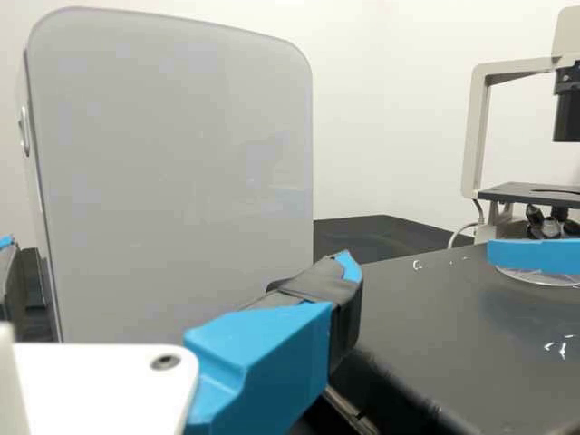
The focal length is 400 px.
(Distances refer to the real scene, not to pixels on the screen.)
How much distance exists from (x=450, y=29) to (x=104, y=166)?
37.32 inches

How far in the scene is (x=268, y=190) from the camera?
409 millimetres

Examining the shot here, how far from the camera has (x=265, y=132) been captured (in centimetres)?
39.5

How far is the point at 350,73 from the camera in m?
1.158

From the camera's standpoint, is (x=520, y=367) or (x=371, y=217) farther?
(x=371, y=217)

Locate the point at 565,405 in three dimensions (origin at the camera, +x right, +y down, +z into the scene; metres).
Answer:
(0.144, 0.097, 0.213)

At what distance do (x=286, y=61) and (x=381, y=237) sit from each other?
0.686m

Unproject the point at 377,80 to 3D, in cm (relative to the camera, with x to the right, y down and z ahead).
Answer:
(26.1, -40.5, 118.9)

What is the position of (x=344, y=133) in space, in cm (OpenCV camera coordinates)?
(16.7, -25.0, 118.9)

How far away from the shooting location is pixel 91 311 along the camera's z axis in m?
0.351

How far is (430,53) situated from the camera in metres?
1.045

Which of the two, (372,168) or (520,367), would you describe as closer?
(520,367)

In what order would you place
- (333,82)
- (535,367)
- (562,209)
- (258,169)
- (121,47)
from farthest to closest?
(333,82), (562,209), (258,169), (121,47), (535,367)

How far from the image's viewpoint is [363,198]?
4.122 ft

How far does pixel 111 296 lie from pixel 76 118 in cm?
15.1

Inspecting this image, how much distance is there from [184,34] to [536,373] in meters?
0.353

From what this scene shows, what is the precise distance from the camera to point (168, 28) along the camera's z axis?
335 mm

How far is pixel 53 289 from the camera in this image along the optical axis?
34.1cm

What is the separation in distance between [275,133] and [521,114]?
722 millimetres

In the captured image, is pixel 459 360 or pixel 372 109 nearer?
pixel 459 360

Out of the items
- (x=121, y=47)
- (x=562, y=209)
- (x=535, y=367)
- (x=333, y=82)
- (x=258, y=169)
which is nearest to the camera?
(x=535, y=367)

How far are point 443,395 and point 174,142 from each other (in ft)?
0.914

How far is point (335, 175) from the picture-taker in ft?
3.960
